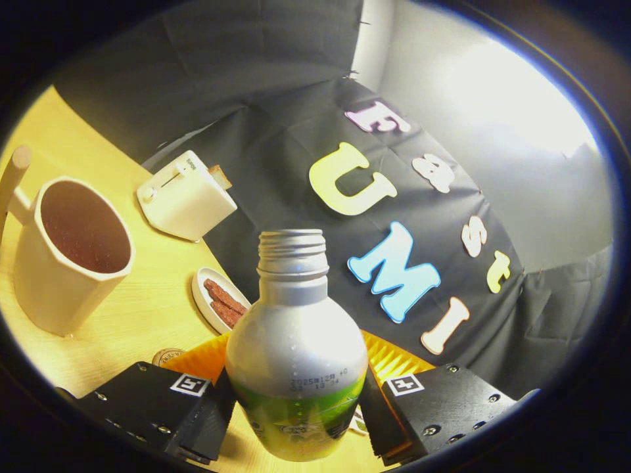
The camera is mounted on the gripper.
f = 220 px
Need depth of the table at pixel (149, 309) from the camera. Give it in centimetres. Tell me briefly.
Answer:
Close to 19.9 cm.
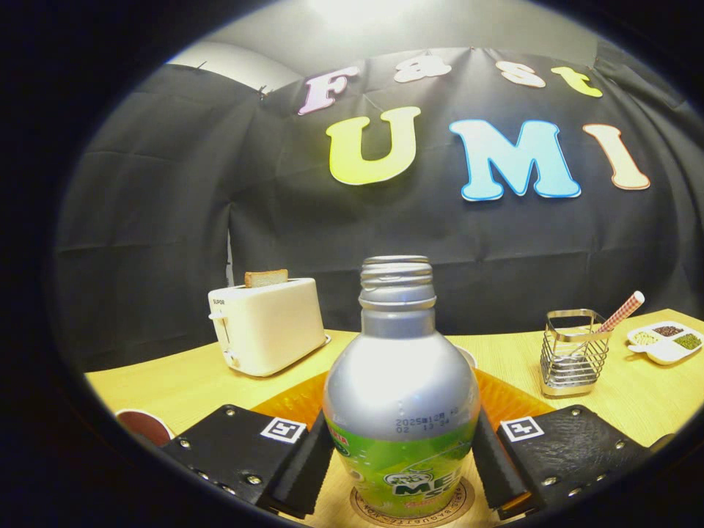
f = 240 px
Need depth of the bottle at pixel (400, 396) from the camera. Give it in centimetres. Tell me briefly.
Answer:
Close to 6.6 cm.
